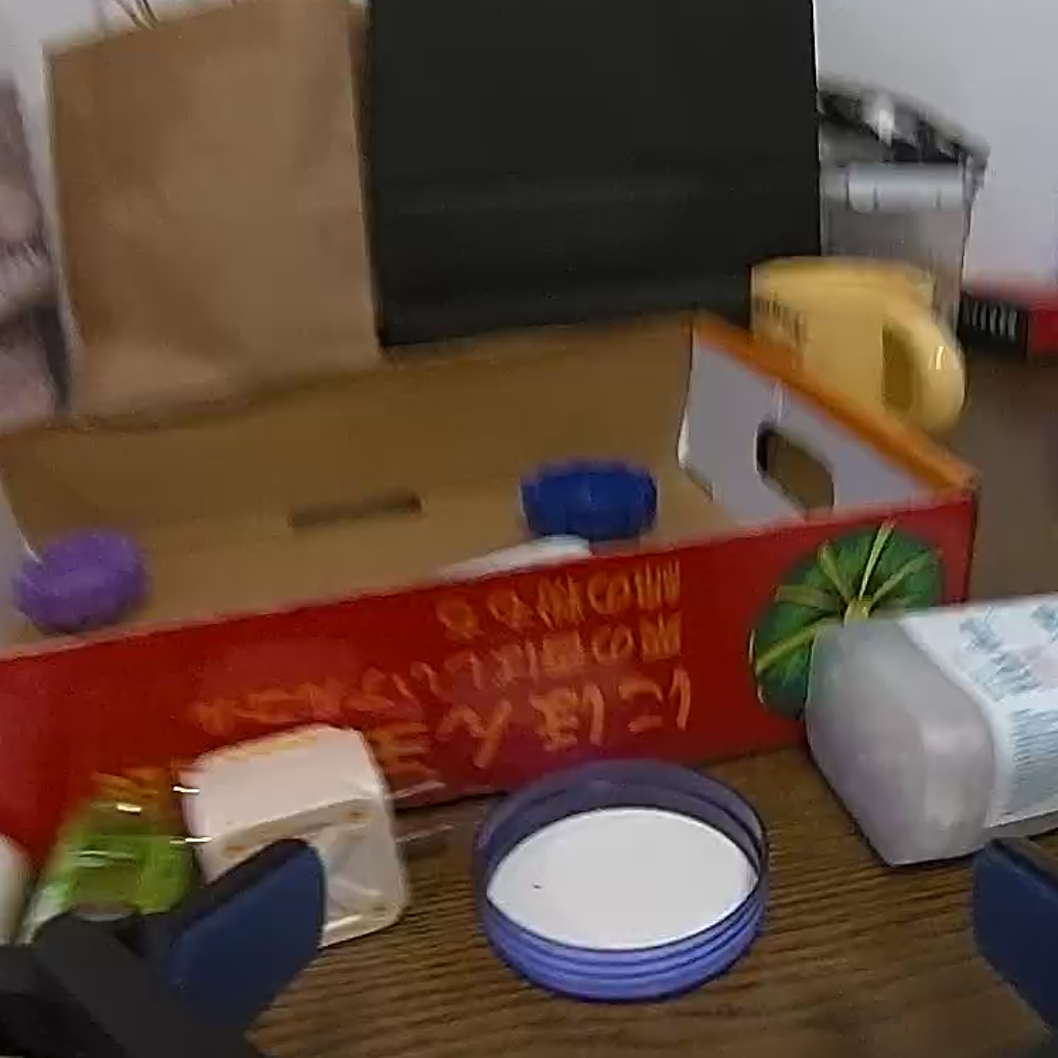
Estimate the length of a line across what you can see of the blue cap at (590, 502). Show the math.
Physical size ≈ 5.3 cm
Edges: (521, 502), (658, 502)
Size in the image = 658 - 521 = 137 px
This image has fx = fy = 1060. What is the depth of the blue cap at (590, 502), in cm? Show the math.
Depth = focal length * physical size / size in the image = 1060 * 5.3 / 137 = 41.0 cm
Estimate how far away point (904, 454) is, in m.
0.30
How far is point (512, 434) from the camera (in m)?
0.45
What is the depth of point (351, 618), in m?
0.23
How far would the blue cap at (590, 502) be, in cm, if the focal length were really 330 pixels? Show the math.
Depth = focal length * physical size / size in the image = 330 * 5.3 / 137 = 12.8 cm
